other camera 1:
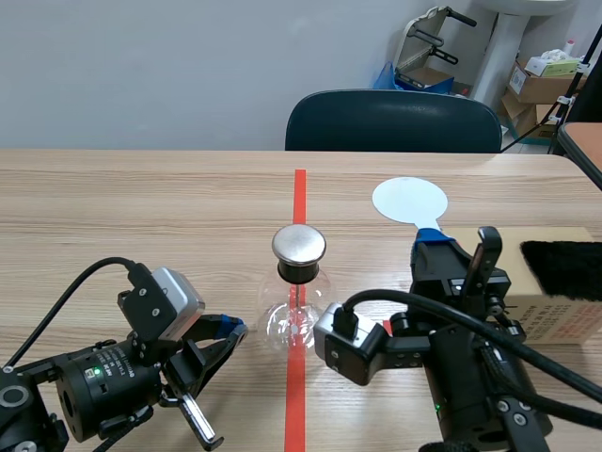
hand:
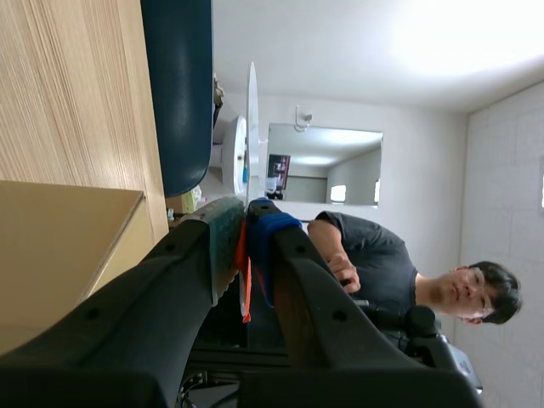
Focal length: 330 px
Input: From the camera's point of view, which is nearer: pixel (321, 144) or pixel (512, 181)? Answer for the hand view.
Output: pixel (512, 181)
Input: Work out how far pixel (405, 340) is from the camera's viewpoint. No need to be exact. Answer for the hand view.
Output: about 3 feet
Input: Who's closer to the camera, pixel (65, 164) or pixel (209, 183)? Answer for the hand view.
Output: pixel (65, 164)
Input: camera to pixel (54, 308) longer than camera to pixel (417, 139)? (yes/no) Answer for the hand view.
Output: no
